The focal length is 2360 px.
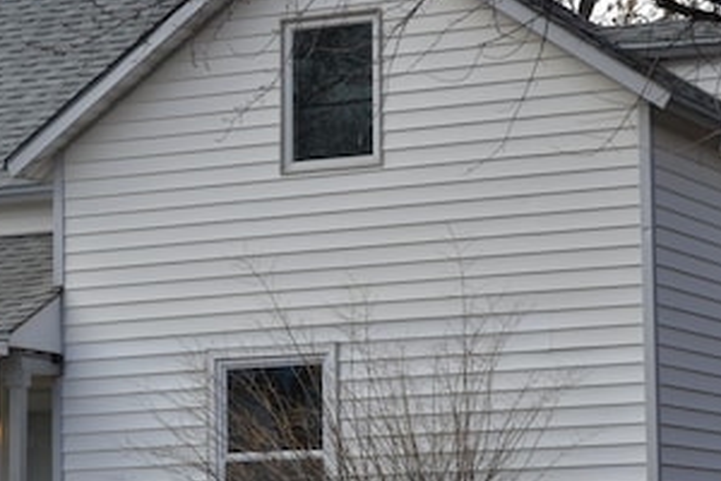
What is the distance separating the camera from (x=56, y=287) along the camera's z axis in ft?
61.6

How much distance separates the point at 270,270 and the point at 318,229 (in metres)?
0.49

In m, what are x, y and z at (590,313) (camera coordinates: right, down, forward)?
(1.67, 0.53, 17.27)

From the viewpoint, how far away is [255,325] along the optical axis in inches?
715

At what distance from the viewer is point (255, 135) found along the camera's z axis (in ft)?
60.4

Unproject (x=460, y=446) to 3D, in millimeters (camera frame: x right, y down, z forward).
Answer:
(712, 1467, 16872)

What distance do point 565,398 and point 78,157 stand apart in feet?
14.8

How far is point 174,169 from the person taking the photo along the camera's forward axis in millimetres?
18599

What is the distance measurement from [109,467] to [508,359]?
3347 mm

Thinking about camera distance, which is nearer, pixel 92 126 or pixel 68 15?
pixel 92 126

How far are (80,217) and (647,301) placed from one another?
4.69 metres

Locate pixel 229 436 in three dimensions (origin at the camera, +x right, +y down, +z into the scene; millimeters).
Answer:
(-1003, 1500, 18058)

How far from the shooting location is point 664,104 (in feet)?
56.1

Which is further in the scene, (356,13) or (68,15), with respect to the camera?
(68,15)

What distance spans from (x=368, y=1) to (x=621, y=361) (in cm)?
346

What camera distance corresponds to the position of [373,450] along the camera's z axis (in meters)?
17.0

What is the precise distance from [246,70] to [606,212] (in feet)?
10.2

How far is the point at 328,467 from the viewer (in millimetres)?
17314

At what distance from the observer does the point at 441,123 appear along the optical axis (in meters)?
17.9

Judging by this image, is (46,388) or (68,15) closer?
(46,388)

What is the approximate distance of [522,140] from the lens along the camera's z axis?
17626mm
